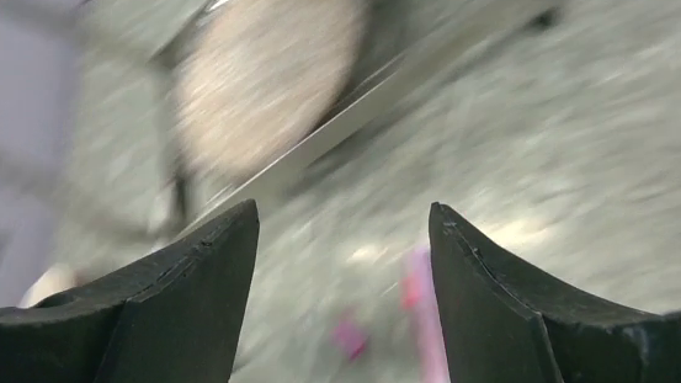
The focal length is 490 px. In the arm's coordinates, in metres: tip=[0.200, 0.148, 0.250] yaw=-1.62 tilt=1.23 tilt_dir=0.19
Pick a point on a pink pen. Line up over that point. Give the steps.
Pink pen: at (420, 294)
Spot straight below the gripper: (548, 262)
Error right in the image ≈ -0.091 m
Error up in the image ≈ -0.022 m
Image right, in the arm's axes = (cos(yaw), sin(yaw)) = (cos(-1.62), sin(-1.62)) = (-0.049, -0.999)
Image up, in the arm's axes = (-sin(yaw), cos(yaw)) = (0.999, -0.049)
Move = error right × image right + error up × image up = -0.091 × (-0.049, -0.999) + (-0.022) × (0.999, -0.049) = (-0.018, 0.092) m
Target = tip + move = (0.200, 0.148) + (-0.018, 0.092) = (0.182, 0.240) m
Length of the move = √((-0.018)² + 0.092²) = 0.094 m
Lined up before the move (within 0.02 m)? 0.094 ≥ 0.02, so no
